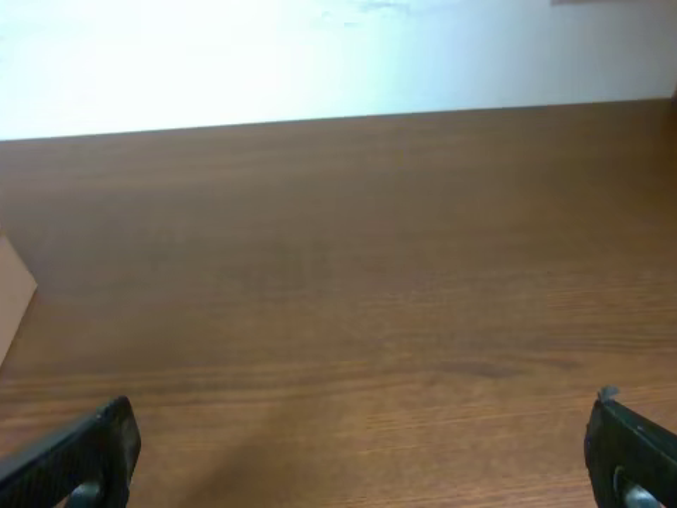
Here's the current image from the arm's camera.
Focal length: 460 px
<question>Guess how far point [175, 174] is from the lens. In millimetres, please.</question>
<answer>About 512 mm.</answer>
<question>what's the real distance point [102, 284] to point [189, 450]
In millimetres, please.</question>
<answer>I'd say 178 mm.</answer>
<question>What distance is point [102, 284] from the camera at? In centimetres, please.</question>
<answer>Maybe 37.7 cm.</answer>
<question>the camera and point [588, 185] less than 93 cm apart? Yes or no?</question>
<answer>yes</answer>
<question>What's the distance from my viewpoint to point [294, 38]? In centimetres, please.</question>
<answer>It's roughly 55.1 cm from the lens.</answer>
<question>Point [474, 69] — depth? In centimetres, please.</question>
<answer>Around 59.1 cm.</answer>
